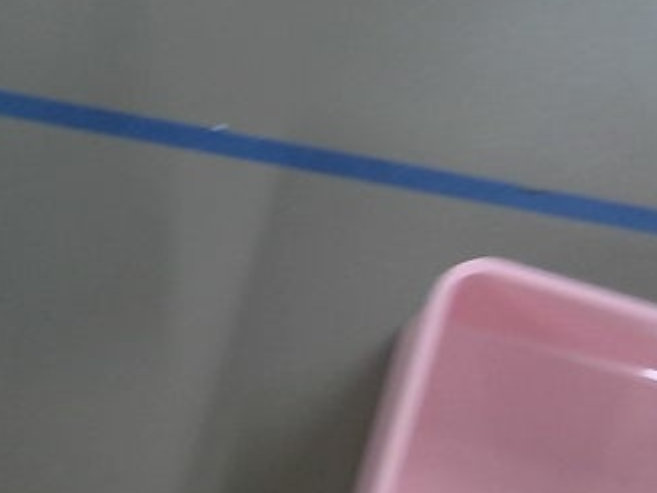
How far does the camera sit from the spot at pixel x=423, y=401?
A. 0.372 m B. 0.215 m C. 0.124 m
A

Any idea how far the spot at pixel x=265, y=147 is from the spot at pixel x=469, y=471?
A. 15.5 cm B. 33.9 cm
A

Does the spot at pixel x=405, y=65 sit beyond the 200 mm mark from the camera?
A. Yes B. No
A

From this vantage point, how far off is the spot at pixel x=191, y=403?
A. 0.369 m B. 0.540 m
A

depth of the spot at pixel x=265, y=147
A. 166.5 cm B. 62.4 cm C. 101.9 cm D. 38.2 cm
D

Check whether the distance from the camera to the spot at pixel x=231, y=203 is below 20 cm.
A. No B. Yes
A

